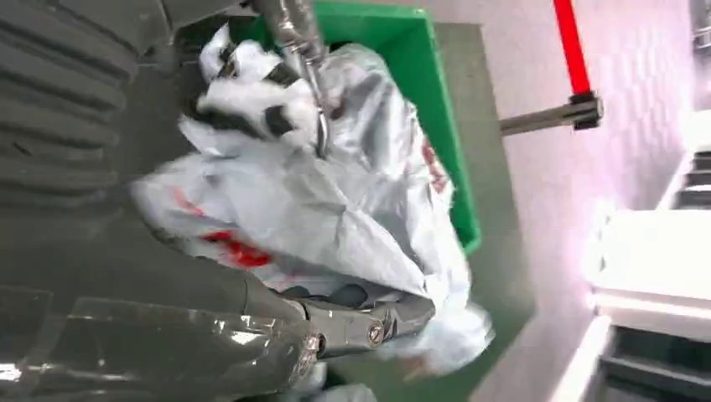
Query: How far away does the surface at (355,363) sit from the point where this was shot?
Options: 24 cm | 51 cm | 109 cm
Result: 51 cm
